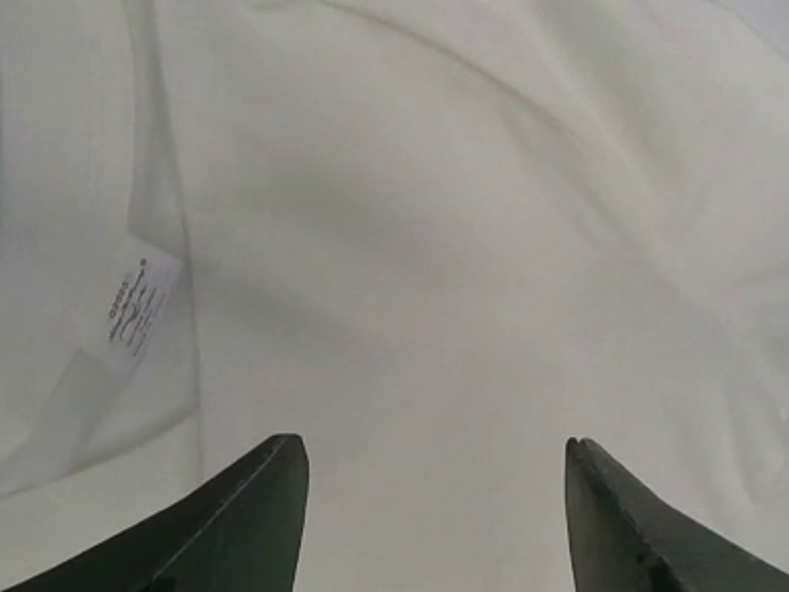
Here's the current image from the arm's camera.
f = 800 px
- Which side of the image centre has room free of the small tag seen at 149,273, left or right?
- right
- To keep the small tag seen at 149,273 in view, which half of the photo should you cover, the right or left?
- right
